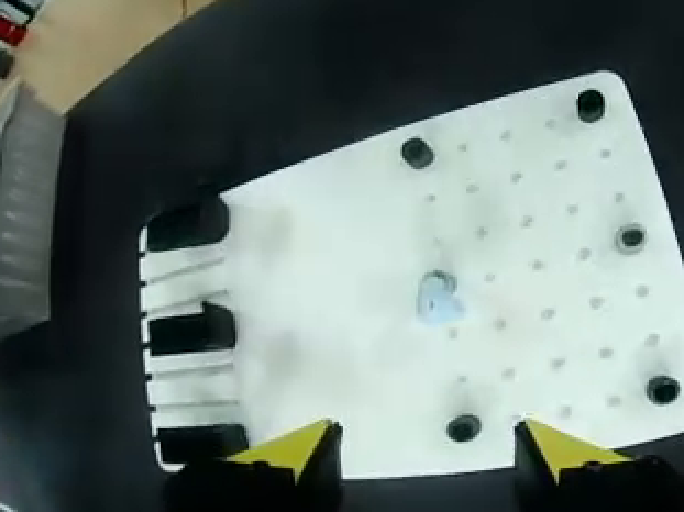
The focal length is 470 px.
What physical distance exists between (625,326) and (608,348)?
0.011m

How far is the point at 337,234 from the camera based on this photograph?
222 millimetres

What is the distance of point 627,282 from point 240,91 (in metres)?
0.251

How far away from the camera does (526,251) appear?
0.581ft

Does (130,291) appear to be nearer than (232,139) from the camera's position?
No

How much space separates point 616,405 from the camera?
149 mm

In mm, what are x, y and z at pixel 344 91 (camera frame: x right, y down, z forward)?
(-1, -90, 245)

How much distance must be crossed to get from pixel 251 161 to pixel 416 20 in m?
0.123

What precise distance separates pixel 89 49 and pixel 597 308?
275.8 centimetres

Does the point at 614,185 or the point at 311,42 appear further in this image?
the point at 311,42

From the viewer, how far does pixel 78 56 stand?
2.192m

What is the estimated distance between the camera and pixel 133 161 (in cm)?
33.5

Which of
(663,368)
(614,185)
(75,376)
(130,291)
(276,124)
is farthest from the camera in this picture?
(75,376)

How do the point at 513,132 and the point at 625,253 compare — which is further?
the point at 513,132

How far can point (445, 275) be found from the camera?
0.604ft

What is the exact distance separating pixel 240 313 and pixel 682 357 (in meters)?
0.210

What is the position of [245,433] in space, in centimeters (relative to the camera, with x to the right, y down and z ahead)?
(-5.3, 9.1, 22.7)

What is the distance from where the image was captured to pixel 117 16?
6.712ft

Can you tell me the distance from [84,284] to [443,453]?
1.016 ft

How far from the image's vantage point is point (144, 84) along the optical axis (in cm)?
35.4

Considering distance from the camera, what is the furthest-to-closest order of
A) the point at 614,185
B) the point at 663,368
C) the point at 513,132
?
the point at 513,132
the point at 614,185
the point at 663,368

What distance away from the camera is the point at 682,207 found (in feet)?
0.498

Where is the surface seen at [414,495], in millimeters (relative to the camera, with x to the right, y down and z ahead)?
(28, 108, 188)
